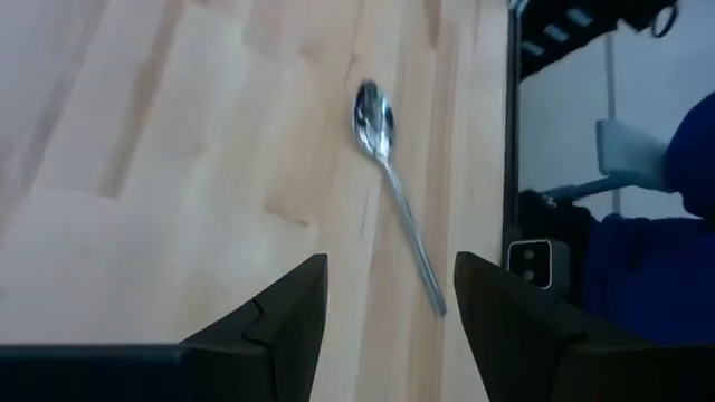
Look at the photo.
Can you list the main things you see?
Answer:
Spoon, wooden tabletop, gripper fingers, blue fabric
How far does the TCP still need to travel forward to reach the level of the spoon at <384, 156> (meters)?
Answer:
Around 0.202 m
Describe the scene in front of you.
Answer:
A shiny metal spoon lies on a light wooden tabletop, between and beyond my two dark gripper fingers. Past the table's edge on the right there is dark blue fabric, a black object and a pale floor.
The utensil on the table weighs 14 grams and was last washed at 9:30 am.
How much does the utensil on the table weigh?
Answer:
The utensil weighs 14 grams.
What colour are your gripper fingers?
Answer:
My gripper fingers are black.
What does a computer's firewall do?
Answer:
A firewall monitors network traffic and blocks connections that its rules don't allow.
